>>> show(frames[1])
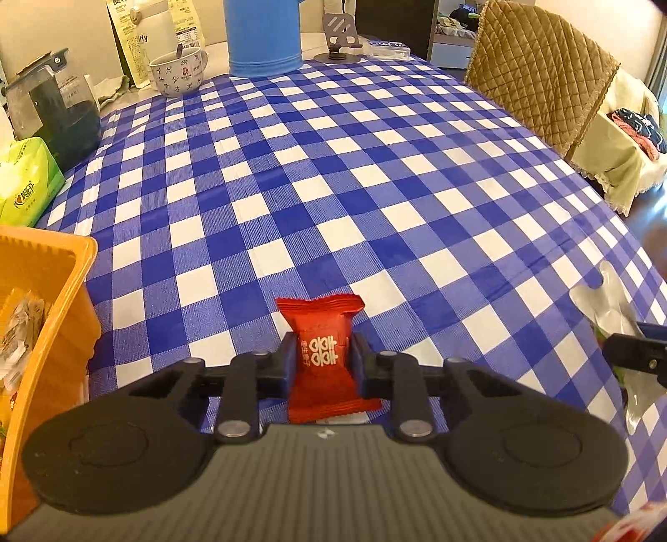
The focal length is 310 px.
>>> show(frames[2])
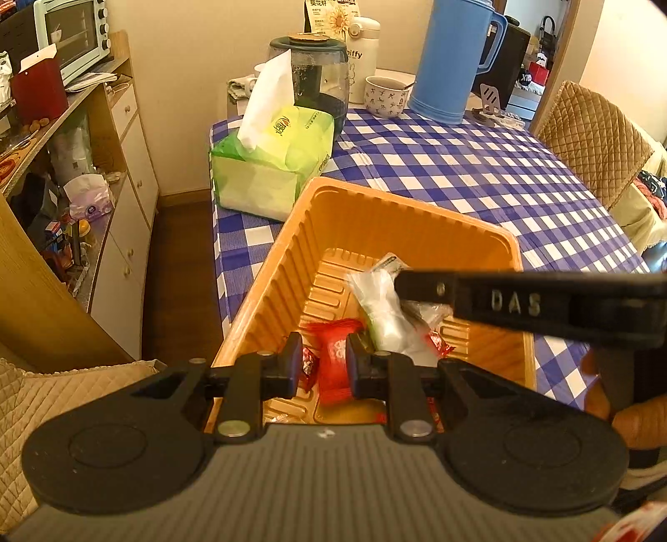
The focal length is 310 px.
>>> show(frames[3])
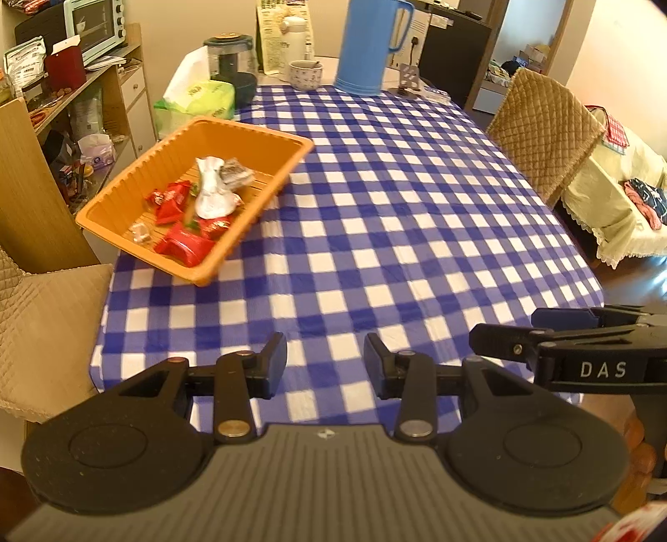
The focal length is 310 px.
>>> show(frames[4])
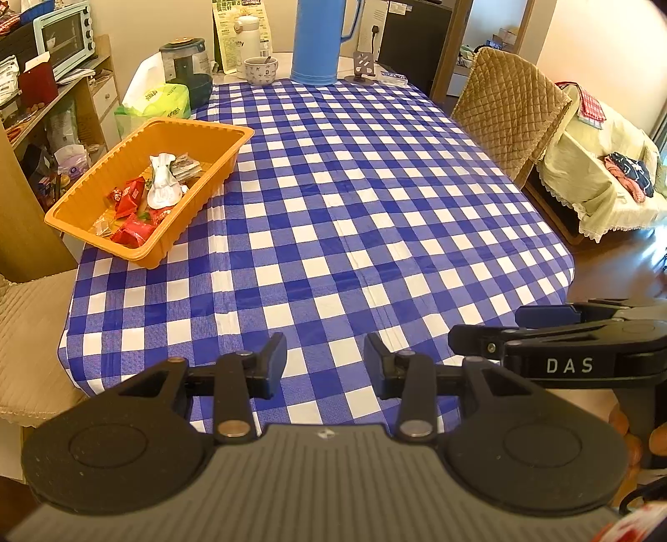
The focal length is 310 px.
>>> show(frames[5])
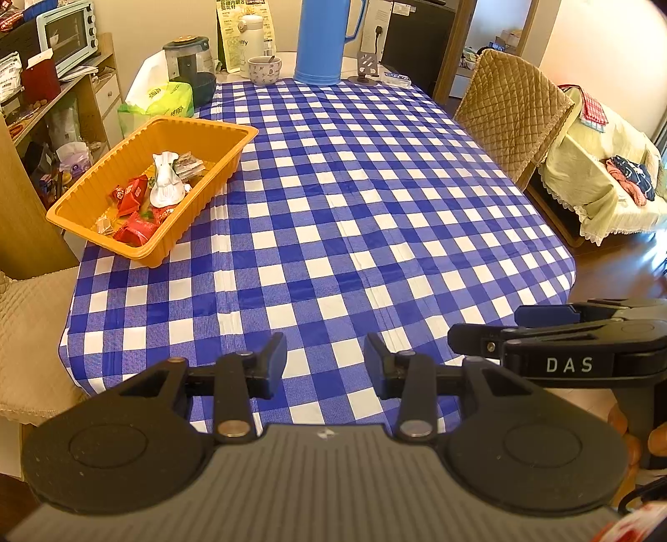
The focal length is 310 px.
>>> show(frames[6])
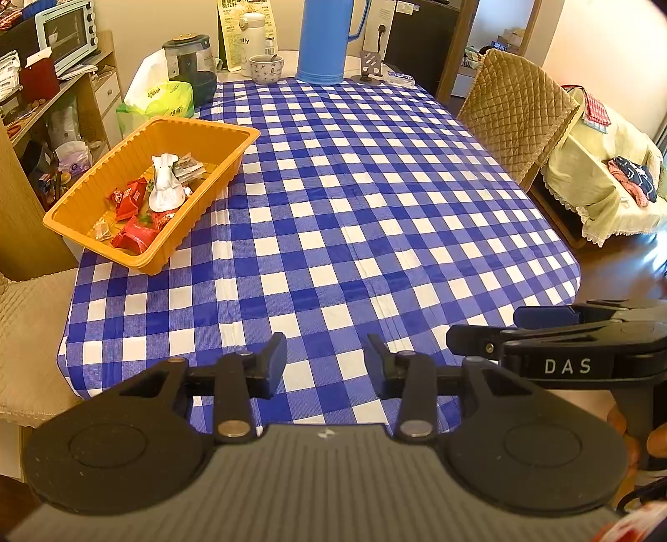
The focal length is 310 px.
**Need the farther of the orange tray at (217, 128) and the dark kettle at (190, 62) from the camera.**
The dark kettle is farther.

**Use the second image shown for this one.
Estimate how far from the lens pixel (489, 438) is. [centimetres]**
The camera is 5.0 cm from pixel (489, 438).

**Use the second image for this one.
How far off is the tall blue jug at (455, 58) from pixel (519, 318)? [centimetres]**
Just about 60.8 cm.

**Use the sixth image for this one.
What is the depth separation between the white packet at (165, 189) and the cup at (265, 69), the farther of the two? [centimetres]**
About 27.4 cm further away.

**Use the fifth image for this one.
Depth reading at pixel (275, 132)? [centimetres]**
54.6 cm or so.

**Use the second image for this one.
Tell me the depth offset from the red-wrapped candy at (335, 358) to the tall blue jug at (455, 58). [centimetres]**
The tall blue jug at (455, 58) is 26.1 cm farther back.

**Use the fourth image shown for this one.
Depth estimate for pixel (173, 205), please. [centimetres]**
Looks like 38.2 cm.

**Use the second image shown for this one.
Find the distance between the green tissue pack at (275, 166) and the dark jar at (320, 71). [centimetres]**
Straight line: 17.1 cm.

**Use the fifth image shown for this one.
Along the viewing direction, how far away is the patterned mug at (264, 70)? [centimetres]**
Around 65.8 cm.

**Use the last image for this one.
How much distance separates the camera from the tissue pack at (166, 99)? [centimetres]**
It's roughly 46.9 cm from the lens.

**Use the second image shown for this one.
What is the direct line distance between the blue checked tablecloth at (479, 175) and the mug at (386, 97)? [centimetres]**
It comes to 21.9 cm.

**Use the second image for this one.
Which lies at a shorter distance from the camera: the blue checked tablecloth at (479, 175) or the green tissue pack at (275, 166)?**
The green tissue pack sits closer.

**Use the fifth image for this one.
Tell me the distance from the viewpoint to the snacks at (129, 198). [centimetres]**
36.9 cm or so.

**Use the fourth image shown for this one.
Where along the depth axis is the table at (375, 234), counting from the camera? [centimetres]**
40.7 cm or so.

